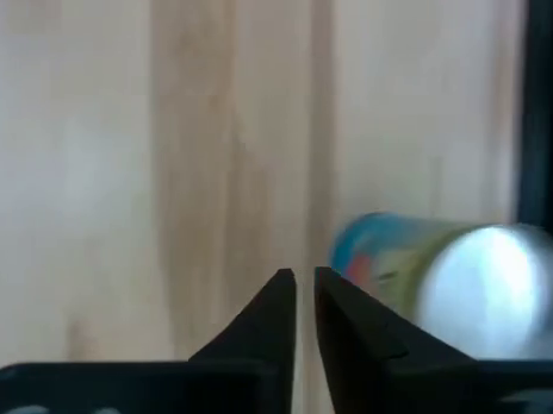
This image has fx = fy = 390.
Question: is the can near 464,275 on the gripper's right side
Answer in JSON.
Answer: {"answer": true}

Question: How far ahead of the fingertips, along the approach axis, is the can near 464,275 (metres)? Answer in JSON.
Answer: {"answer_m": 0.034}

